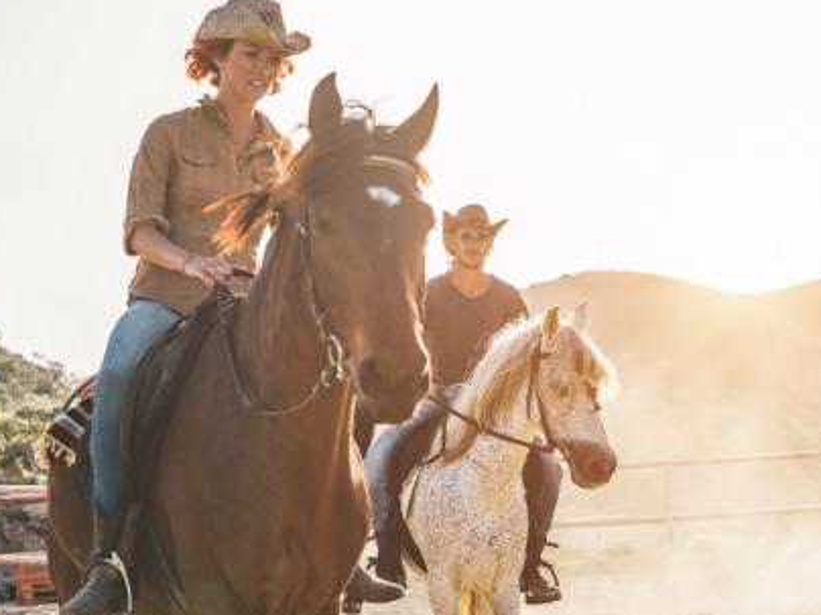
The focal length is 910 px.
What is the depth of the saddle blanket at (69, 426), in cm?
353.7
